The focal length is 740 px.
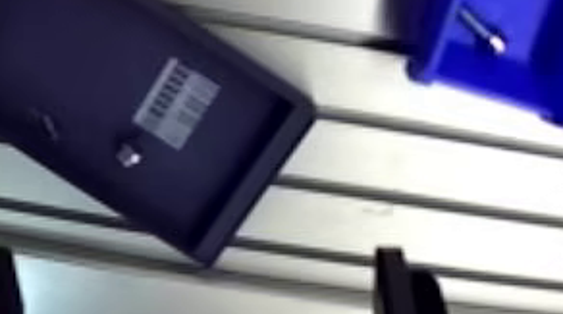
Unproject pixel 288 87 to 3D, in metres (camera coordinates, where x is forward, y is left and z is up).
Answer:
(0.443, -0.004, 0.041)

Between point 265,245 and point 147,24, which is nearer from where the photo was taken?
point 147,24

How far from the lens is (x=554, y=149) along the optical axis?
0.469m

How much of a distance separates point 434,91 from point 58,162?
0.245m

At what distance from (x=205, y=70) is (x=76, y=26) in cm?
8.7

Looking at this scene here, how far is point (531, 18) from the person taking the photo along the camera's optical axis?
0.435m

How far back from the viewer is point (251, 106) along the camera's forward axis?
46.0 cm

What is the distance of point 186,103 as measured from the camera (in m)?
0.461

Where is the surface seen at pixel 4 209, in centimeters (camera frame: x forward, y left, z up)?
(50.2, 19.8, -3.6)

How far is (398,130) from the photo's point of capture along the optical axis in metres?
0.469

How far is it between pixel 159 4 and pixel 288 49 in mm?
85

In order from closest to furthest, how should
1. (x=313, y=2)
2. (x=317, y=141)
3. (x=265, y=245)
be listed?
(x=313, y=2) → (x=317, y=141) → (x=265, y=245)

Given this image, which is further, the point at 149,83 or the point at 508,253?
the point at 508,253

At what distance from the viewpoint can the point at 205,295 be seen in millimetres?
508

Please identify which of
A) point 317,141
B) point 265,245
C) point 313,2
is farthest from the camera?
point 265,245

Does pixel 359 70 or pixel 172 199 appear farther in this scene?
pixel 172 199

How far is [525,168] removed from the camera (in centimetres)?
47.2

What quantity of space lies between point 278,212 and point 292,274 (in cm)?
4.9

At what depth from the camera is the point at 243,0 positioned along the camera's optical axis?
0.443 metres

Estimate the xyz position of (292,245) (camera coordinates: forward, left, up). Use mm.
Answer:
(506, -7, -61)

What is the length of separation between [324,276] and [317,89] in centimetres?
13.4

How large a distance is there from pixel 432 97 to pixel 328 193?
93 mm

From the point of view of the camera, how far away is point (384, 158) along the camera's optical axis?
47.5 centimetres
